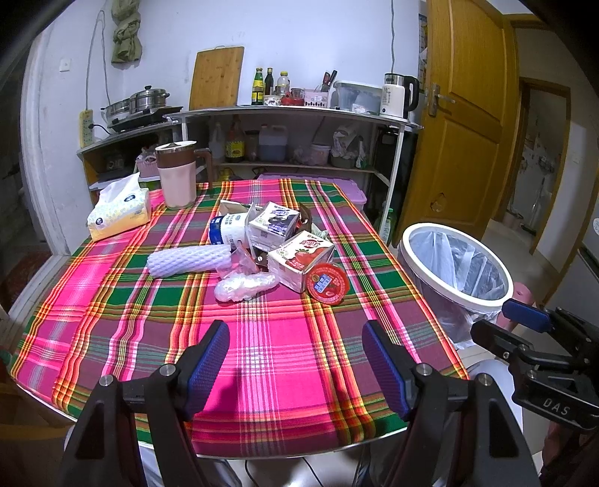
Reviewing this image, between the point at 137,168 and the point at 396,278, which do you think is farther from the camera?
the point at 137,168

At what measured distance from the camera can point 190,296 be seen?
249 mm

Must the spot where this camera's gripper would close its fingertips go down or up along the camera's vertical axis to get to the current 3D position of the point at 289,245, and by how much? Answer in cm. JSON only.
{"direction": "up", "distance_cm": 5.5}

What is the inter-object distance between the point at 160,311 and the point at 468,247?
570mm

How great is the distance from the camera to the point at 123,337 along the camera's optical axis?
185 millimetres

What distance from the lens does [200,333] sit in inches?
8.19

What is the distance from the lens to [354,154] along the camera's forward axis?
1.188 meters

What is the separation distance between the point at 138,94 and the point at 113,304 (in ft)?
4.072

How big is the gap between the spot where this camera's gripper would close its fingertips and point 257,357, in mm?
89

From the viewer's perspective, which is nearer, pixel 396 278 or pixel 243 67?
pixel 396 278

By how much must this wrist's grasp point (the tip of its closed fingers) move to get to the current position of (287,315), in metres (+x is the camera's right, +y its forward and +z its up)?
(-0.010, 0.107, -0.021)

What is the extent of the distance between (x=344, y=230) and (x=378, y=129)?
1187 mm

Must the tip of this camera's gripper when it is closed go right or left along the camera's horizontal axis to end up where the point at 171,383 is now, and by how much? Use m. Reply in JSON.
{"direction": "left", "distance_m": 0.045}

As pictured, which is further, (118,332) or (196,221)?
(196,221)

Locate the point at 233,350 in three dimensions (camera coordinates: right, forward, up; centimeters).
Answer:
(-6.0, 19.8, -8.2)

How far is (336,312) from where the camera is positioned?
244mm

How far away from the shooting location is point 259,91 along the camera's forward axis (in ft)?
3.416

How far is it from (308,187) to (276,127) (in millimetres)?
813

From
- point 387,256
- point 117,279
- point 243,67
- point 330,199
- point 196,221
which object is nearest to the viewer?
point 117,279

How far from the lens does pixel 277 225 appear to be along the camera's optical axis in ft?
0.950

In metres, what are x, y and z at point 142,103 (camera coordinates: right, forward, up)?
(-0.817, 0.790, 0.842)

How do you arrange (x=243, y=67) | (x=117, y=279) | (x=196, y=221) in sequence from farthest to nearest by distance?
(x=243, y=67) > (x=196, y=221) > (x=117, y=279)

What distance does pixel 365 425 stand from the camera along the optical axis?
0.143m

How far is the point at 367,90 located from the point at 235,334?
126.8 cm

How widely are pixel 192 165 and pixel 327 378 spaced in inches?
17.55

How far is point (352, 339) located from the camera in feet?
0.706

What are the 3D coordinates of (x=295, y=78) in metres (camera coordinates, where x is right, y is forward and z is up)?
(-0.009, 1.043, 1.085)
